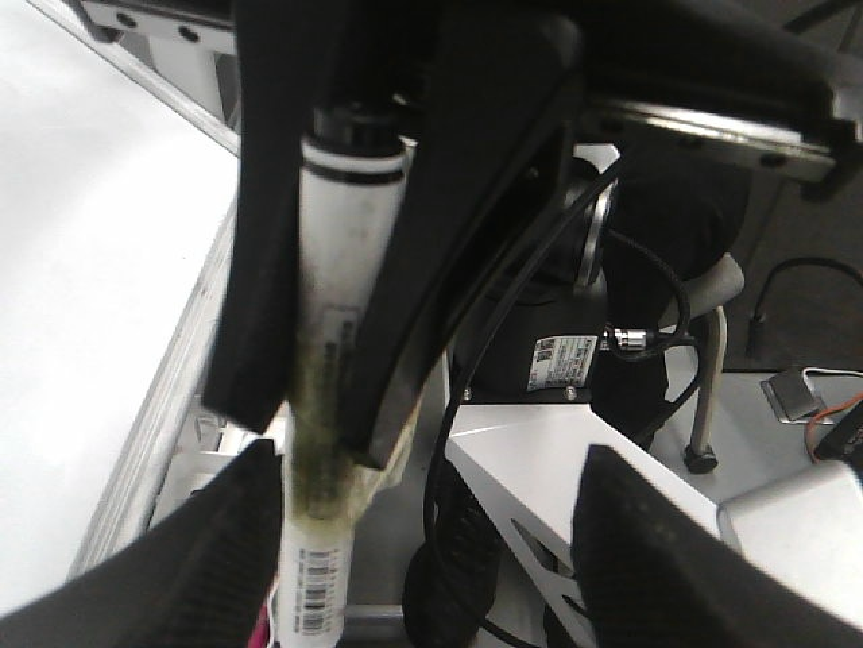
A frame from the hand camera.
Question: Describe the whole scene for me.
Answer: A black gripper holds a white, pen-like stick with a dark end and a patch of yellowish-green tape around it. Behind it are black machinery with a printed label, white metal parts and several cables. A bright white surface fills the left side, and two dark, blurry gripper fingers reach in from the bottom.

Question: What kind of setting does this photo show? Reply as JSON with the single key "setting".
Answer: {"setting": "indoor robotics workspace"}

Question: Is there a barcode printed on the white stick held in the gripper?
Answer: Yes, there is a barcode near the lower end of the stick.

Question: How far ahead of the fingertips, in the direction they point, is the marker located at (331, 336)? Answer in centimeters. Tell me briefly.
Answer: Around 0.9 cm forward.

